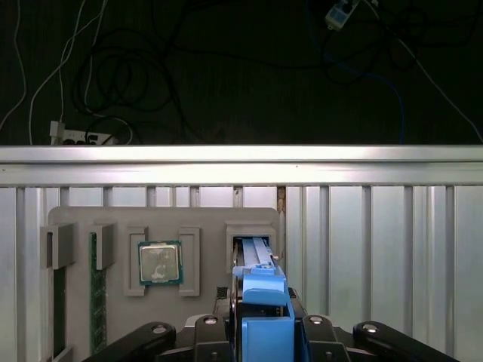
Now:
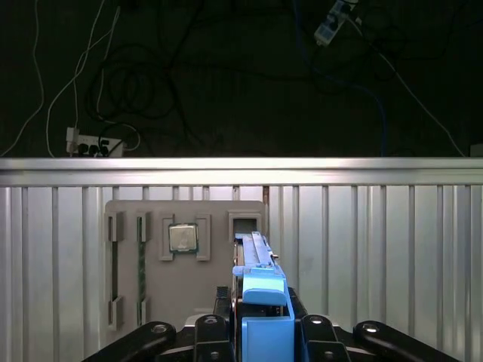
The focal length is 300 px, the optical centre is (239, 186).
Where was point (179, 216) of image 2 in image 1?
[154, 230]
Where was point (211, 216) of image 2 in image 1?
[201, 230]
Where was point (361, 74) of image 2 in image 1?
[378, 62]
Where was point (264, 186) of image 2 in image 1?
[279, 187]
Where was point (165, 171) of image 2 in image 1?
[136, 165]
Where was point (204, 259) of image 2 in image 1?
[191, 293]
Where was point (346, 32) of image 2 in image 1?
[360, 14]
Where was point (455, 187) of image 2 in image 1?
out of view
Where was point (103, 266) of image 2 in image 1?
[46, 302]
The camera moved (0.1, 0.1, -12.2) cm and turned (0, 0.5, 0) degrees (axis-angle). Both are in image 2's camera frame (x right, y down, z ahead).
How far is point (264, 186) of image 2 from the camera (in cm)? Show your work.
In image 1: (279, 187)
Lens distortion: small
Corrected for the turn = (279, 187) rotated by (0, -0.5, 0) degrees = (276, 187)
Shift in x = 276 - 264 = 12 px
Pixels from centre = 276 - 239 = 37 px
Depth = (focal length × move right - pixels from centre × move ahead) / shift = (300 × 0.1 - 37 × (-12.2)) / 12 = (30 - (-451.4)) / 12 = 481.4 / 12 = 40.1 cm
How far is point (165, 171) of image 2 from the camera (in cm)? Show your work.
In image 1: (136, 165)
Lens distortion: small
Corrected for the turn = (136, 165) rotated by (0, -0.5, 0) degrees = (133, 165)
Shift in x = 133 - 165 = -32 px
Pixels from centre = 133 - 239 = -106 px
Depth = (focal length × move right - pixels from centre × move ahead) / shift = (300 × 0.1 - (-106) × (-12.2)) / (-32) = (30 - 1293.2) / (-32) = -1263.2 / (-32) = 39.5 cm
